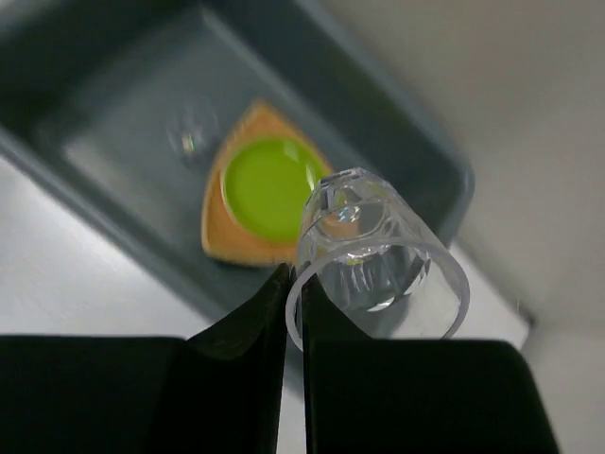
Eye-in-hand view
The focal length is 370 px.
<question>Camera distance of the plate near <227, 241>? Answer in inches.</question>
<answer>18.3</answer>
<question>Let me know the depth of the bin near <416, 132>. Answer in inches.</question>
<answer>19.1</answer>
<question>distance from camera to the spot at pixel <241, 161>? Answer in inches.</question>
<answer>20.0</answer>
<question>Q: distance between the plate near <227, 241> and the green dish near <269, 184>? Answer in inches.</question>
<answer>4.2</answer>
